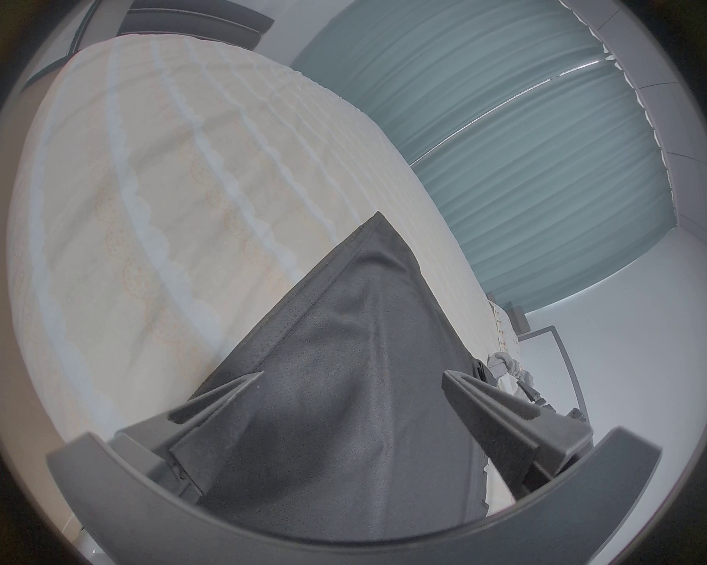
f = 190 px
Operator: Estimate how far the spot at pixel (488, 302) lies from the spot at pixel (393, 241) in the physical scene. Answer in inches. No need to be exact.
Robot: 56 inches
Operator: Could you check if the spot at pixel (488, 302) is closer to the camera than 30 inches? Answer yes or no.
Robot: no
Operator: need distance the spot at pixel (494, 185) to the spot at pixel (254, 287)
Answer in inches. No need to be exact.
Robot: 66 inches
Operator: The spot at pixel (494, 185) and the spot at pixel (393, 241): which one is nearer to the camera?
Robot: the spot at pixel (393, 241)
